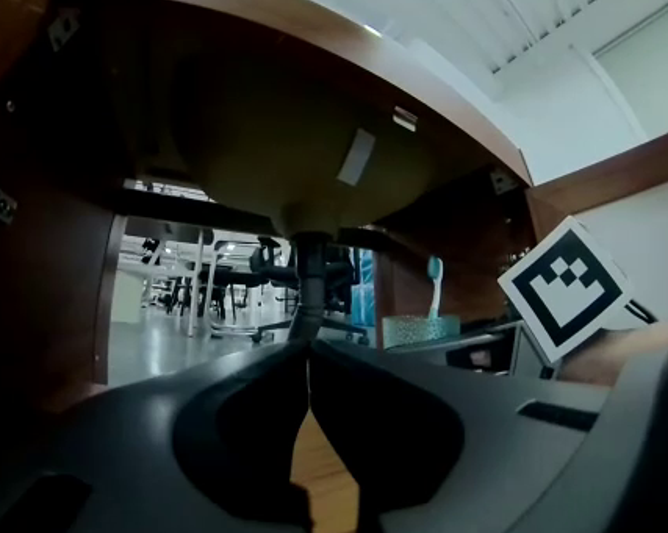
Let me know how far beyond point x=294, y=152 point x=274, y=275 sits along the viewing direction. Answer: Compared with point x=294, y=152, point x=274, y=275 is farther from the lens by 1045 mm.
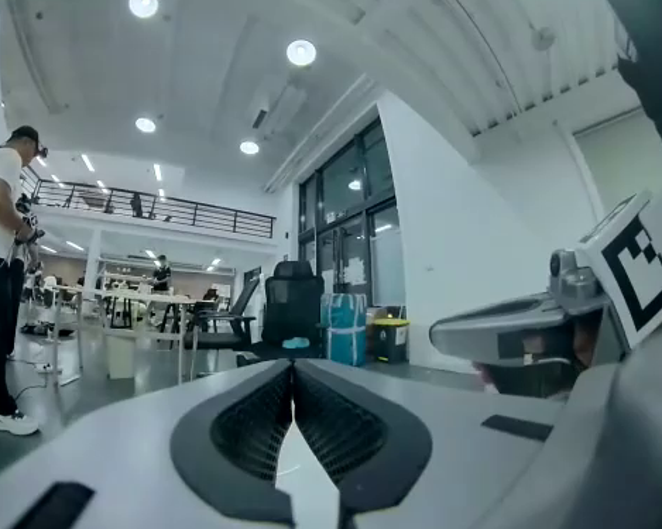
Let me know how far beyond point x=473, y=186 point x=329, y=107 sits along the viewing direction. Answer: Compared with point x=473, y=186, point x=329, y=107 is farther from the lens by 1915 mm.
